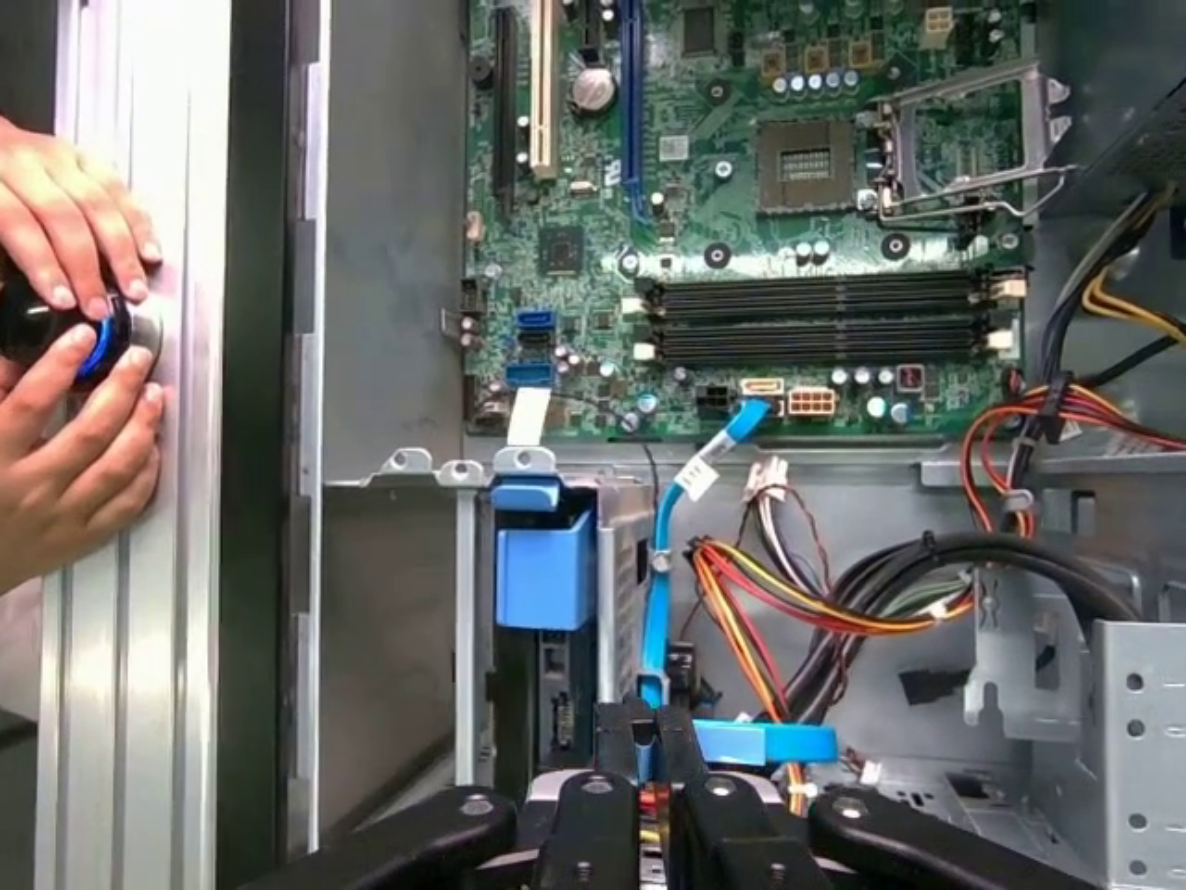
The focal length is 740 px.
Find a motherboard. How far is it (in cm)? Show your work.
Pixel: (734, 199)
Opposite edges: (466, 220), (1023, 220)
Apparent size = 1023 - 466 = 557 px
True size ~ 24.4 cm
Depth = focal length * true size / apparent size = 740 * 24.4 / 557 = 32.4 cm
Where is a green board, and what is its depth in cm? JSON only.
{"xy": [710, 106], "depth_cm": 33.0}
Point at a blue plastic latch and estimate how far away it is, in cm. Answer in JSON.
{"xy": [727, 742], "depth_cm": 15.6}
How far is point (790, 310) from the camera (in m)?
0.31
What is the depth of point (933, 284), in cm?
30.2
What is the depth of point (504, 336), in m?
0.35
